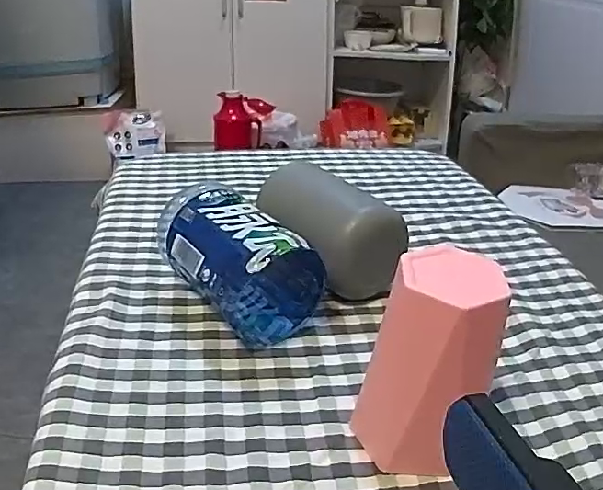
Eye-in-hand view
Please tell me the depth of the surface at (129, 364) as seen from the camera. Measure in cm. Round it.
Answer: 32 cm
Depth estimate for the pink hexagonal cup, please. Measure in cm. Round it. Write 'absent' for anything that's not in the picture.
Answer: 23 cm
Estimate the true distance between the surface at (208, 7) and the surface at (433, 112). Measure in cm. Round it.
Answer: 100 cm
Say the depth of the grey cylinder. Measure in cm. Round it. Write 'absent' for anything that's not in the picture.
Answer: 37 cm
